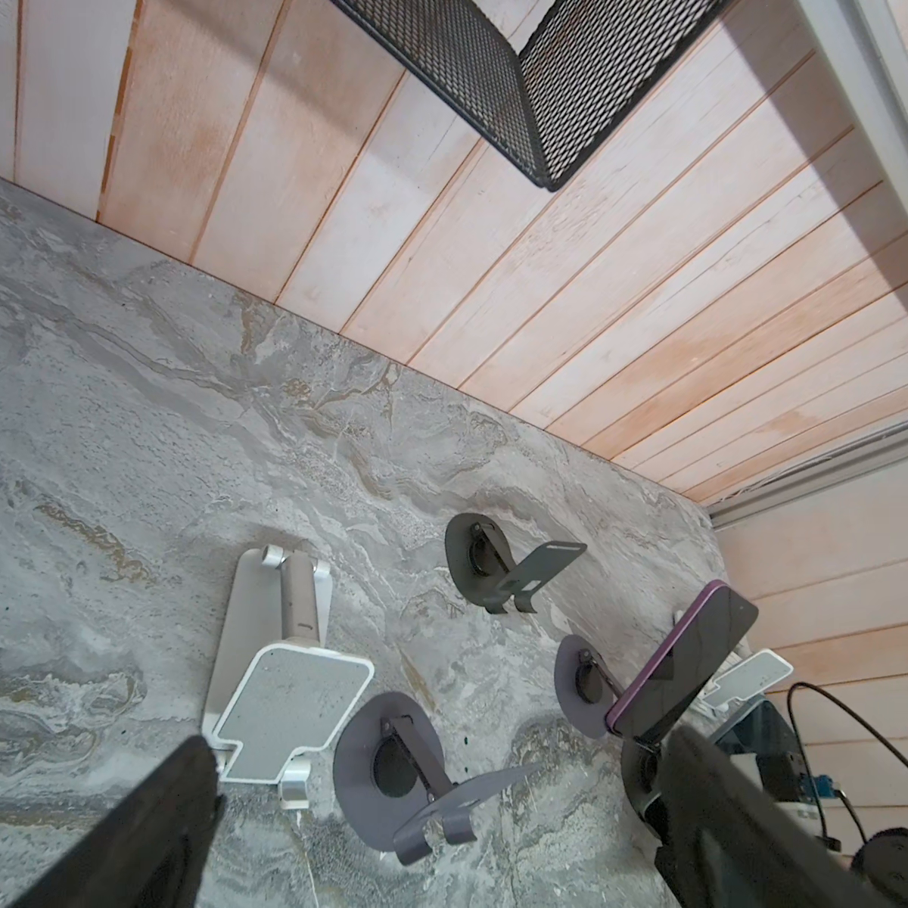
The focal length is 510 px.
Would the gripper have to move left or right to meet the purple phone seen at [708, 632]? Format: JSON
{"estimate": "right"}
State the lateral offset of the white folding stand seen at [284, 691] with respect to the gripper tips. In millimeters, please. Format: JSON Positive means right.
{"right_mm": -77}
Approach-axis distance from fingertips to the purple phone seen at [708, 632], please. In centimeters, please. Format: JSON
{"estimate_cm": 25.0}
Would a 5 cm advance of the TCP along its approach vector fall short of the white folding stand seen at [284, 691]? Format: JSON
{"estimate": true}
